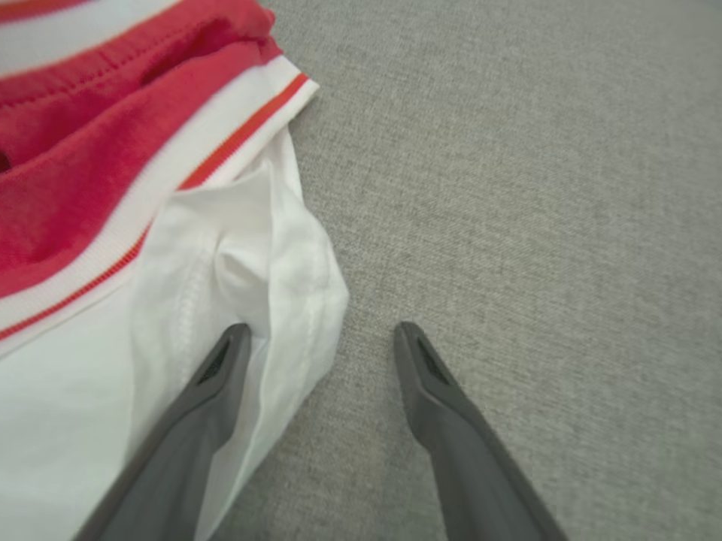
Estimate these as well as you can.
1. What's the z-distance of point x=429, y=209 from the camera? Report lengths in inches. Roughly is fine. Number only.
5
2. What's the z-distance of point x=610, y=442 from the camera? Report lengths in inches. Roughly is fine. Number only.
4
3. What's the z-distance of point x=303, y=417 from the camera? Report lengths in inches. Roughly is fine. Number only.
4
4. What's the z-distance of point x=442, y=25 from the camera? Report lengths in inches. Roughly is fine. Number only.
7
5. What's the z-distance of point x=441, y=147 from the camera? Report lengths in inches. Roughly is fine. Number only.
5
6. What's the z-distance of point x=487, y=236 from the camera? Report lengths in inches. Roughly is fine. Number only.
5
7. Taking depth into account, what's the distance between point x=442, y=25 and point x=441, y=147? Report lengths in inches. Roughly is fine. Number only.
3
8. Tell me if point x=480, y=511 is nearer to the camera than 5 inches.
yes
